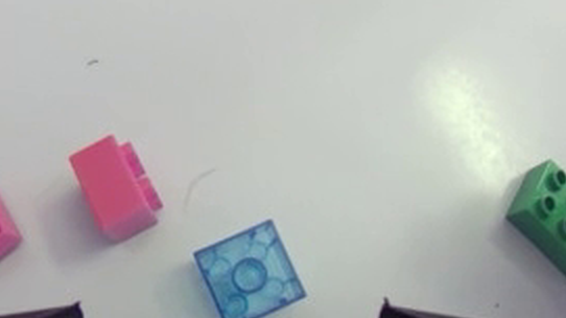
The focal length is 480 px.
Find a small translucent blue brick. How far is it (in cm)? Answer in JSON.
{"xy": [245, 268], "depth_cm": 17.0}
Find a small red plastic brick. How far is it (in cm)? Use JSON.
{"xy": [107, 166], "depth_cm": 16.8}
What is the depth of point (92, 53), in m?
0.213
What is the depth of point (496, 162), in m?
0.204
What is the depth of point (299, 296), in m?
0.167
